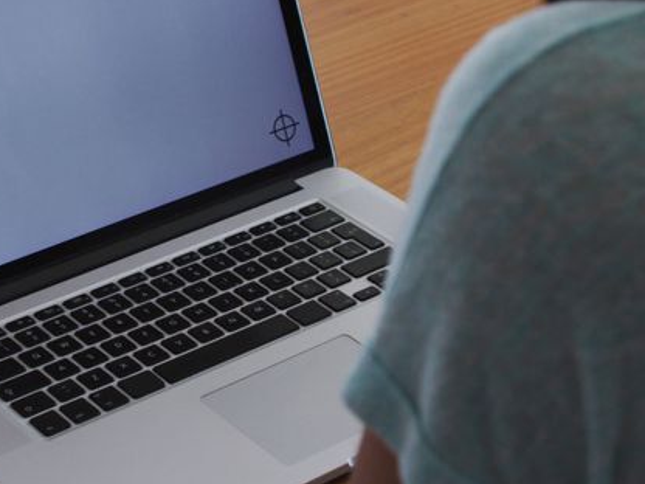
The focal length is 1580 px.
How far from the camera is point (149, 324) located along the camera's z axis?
988 millimetres

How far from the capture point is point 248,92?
1.12 m

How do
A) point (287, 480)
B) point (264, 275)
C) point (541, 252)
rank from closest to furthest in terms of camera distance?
point (541, 252) < point (287, 480) < point (264, 275)

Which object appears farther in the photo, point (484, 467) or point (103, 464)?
point (103, 464)

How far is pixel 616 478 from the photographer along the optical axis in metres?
0.51

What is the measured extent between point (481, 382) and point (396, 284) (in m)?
0.05

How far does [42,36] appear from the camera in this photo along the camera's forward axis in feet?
3.43

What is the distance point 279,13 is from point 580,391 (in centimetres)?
69

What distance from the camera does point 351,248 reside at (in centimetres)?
107

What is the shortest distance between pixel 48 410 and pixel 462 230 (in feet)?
1.56

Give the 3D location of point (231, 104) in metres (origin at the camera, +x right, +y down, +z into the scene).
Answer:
(-0.06, -0.10, 1.11)

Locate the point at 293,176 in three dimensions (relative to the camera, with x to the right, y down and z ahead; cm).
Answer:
(-2, -5, 114)

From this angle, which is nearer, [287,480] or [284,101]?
[287,480]

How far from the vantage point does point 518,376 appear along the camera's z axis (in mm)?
492

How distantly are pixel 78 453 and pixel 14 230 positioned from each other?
0.20 meters

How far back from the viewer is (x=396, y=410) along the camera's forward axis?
0.53m

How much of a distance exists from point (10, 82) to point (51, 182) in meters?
0.07

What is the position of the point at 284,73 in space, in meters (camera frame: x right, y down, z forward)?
(-0.03, -0.12, 1.14)

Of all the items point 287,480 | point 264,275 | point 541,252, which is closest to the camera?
point 541,252

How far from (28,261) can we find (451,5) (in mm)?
567

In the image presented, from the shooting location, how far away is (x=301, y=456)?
88cm

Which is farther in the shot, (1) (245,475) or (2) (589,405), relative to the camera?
(1) (245,475)

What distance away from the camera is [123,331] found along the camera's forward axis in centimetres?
98
